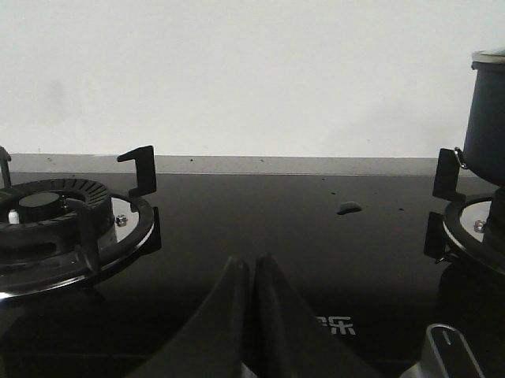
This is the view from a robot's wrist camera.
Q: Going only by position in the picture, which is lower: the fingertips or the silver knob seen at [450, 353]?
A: The silver knob seen at [450, 353] is lower in the picture.
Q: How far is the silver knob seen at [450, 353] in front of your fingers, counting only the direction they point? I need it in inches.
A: 1 inch.
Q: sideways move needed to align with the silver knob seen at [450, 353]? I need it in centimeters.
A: Right 8 centimeters.
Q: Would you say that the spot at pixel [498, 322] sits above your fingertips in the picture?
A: No.
